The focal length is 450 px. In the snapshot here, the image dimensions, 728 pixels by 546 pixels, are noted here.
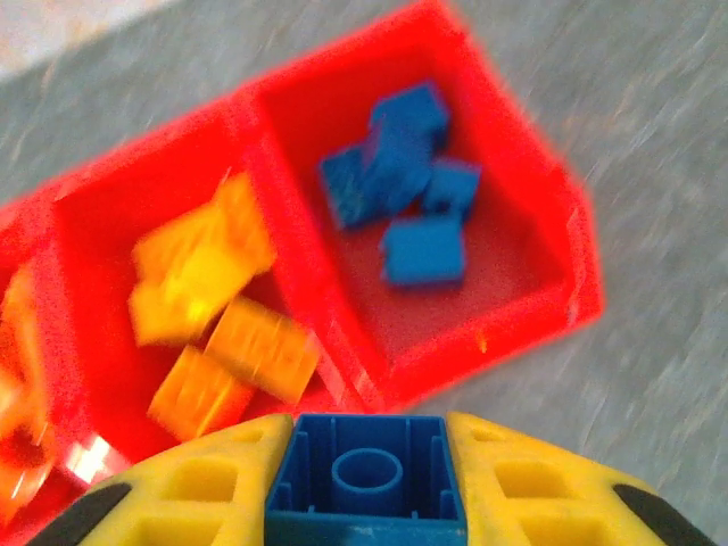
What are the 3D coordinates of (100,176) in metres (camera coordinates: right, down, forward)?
(-0.140, -0.048, 0.231)

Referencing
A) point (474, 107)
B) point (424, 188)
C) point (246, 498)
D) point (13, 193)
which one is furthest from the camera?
point (13, 193)

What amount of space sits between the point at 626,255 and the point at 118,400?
27.8cm

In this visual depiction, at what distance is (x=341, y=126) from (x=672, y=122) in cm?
20.1

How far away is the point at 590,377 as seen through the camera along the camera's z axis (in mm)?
233

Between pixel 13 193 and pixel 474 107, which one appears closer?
pixel 474 107

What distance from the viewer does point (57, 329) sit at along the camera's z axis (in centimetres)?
20.9

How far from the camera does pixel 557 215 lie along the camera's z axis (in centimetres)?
19.1

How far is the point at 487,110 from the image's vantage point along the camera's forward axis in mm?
213

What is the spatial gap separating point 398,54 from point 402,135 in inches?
1.68

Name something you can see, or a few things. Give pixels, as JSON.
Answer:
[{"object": "blue lego", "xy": [366, 484]}]

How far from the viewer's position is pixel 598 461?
8.68 inches

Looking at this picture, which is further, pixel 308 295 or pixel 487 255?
pixel 487 255

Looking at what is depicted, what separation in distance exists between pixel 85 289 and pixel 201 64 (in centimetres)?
21.3

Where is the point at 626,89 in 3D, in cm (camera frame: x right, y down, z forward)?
(16.3, -11.4, 27.9)

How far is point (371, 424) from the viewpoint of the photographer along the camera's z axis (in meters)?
0.091

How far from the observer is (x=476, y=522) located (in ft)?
0.205

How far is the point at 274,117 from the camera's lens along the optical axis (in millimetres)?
245
